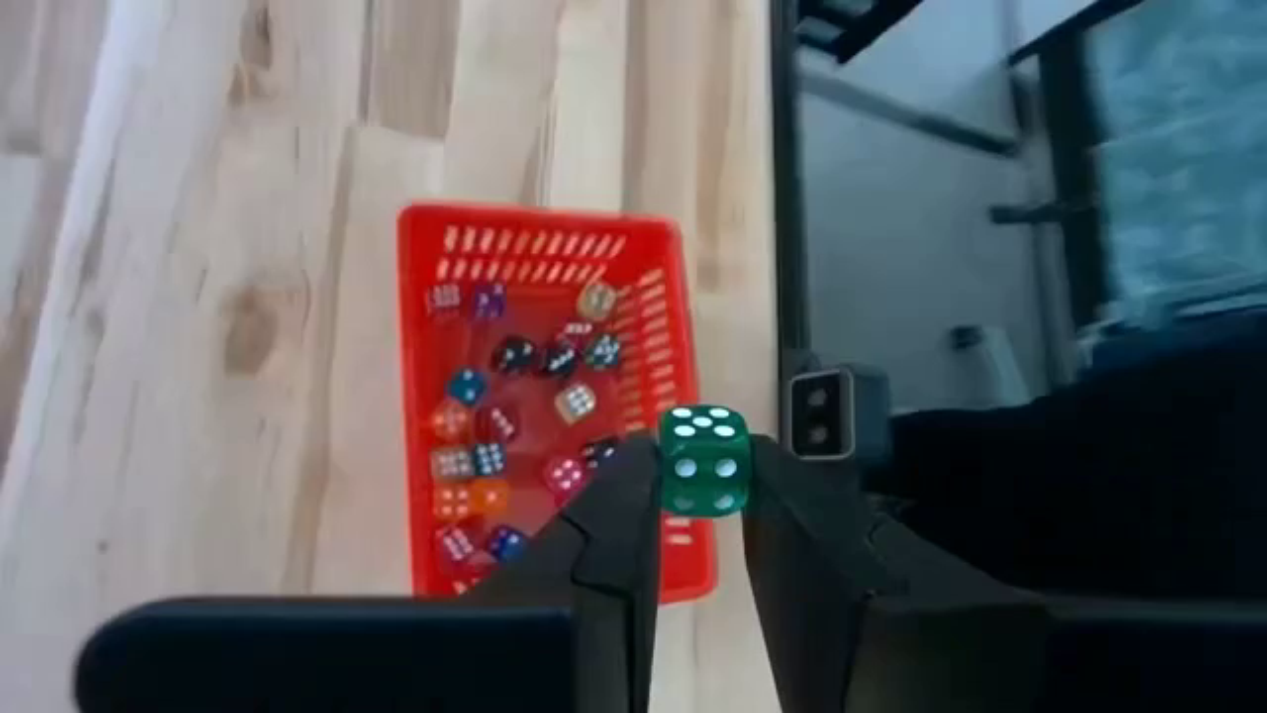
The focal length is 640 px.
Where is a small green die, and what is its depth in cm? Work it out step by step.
Position in the image: (705, 452)
Edge pixels: (705, 407), (705, 515)
Size in pixels = 515 − 407 = 108 px
Real size ≈ 1.7 cm
Depth = focal length × real size ÷ size in pixels = 640 × 1.7 ÷ 108 = 10.1 cm
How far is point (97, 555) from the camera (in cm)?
22.2
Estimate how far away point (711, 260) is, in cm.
35.0
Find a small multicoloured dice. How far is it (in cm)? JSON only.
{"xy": [468, 385], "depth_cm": 26.8}
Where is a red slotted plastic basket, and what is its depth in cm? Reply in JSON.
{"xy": [543, 250], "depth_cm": 27.3}
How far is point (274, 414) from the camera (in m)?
0.25
